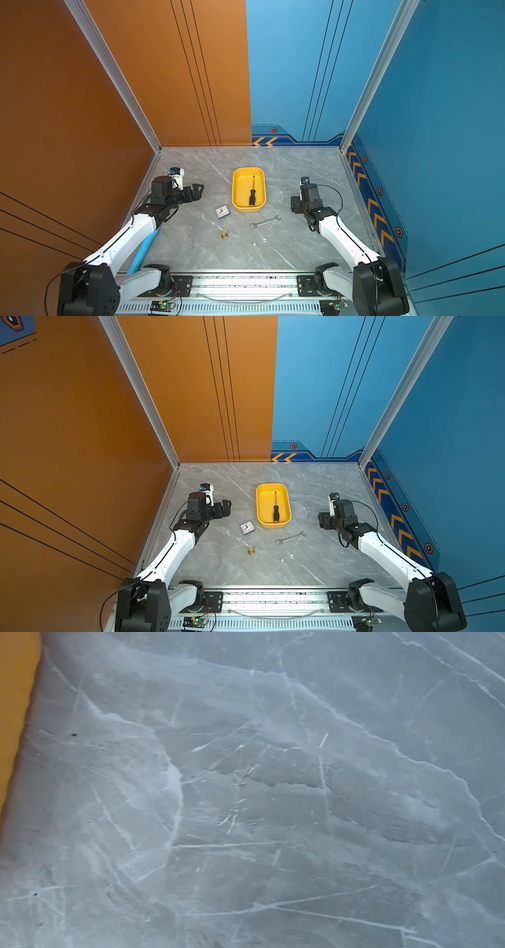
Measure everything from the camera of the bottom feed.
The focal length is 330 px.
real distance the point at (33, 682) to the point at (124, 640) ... 2.7 in.
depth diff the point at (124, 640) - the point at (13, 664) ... 1.8 in.
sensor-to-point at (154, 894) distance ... 7.7 in.
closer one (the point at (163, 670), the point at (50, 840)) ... The point at (50, 840).
